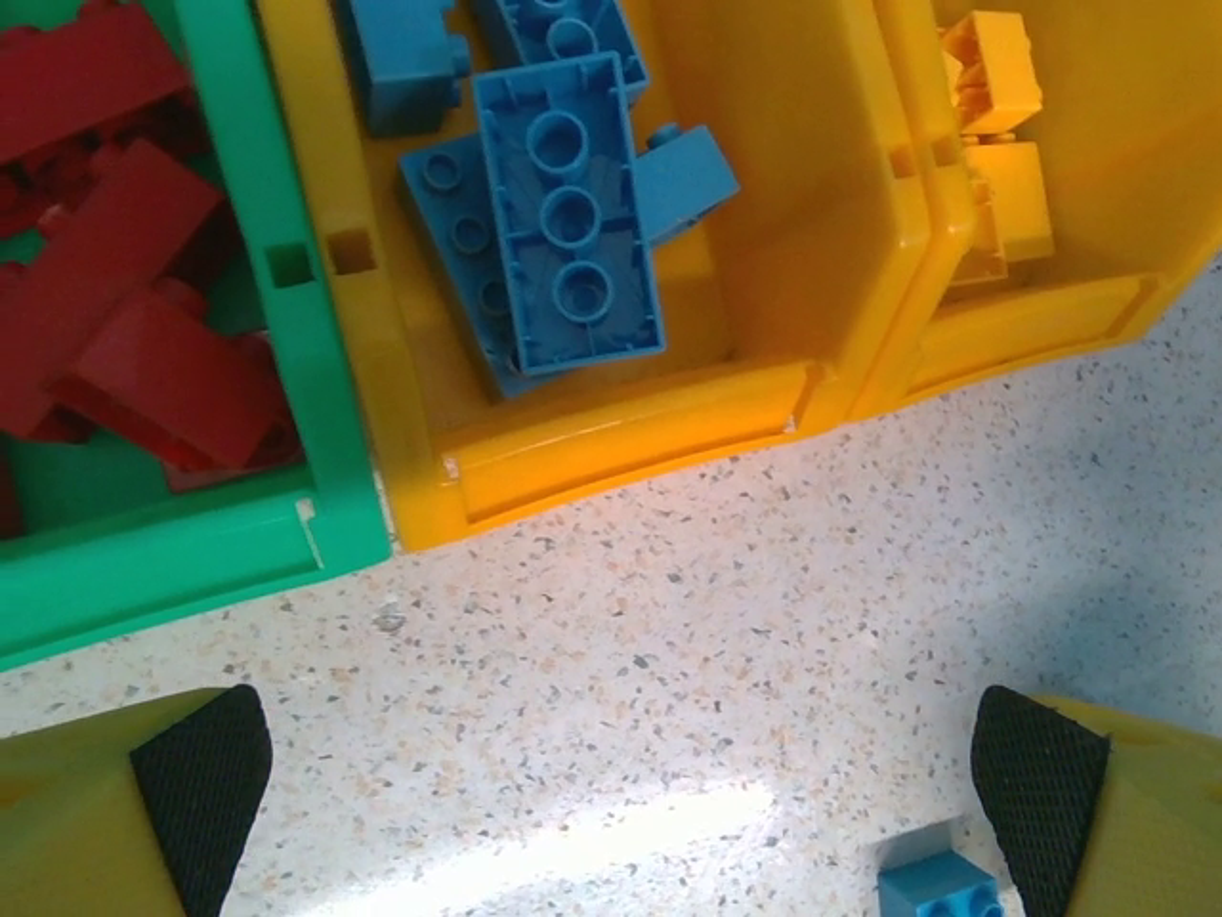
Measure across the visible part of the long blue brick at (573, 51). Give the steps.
Actual size ≈ 3.8 cm
Opposite edges: (491, 51), (638, 51)
Size in pixels = 638 - 491 = 147 px
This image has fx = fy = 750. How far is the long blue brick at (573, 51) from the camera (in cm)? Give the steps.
Depth = focal length * actual size / size in pixels = 750 * 3.8 / 147 = 19.4 cm
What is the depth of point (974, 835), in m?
0.255
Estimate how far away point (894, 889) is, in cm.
23.8
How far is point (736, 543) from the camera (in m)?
0.229
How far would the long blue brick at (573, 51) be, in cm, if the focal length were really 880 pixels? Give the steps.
Depth = focal length * actual size / size in pixels = 880 * 3.8 / 147 = 22.7 cm
